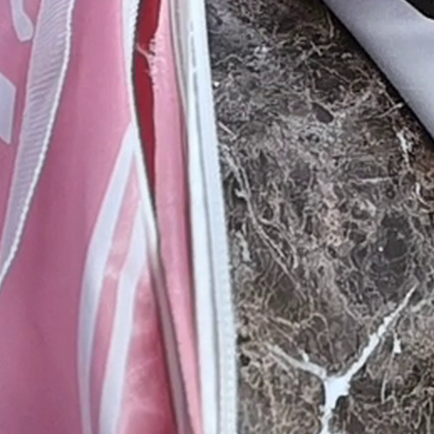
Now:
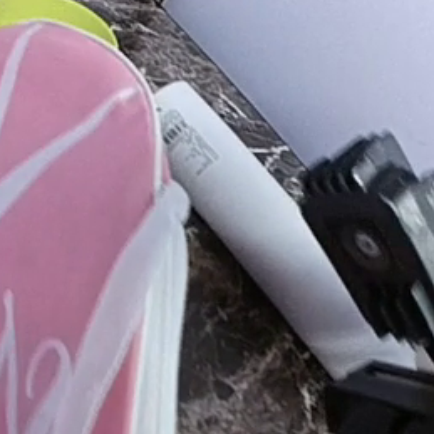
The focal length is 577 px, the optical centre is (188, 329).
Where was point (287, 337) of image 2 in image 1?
[380, 84]
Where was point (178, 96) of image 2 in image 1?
out of view
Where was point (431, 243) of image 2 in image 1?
out of view
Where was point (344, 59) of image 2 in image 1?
out of view
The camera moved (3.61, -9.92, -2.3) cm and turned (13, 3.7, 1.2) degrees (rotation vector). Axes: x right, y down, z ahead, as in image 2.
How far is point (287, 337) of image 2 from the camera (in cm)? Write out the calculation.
Match in image 1: (380, 84)
Lens distortion: too large to triangulate
Depth by eye ~ 45.3 cm
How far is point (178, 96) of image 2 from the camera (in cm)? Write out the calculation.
Match in image 1: out of view, so can't triangulate
Depth by eye ~ 43.0 cm
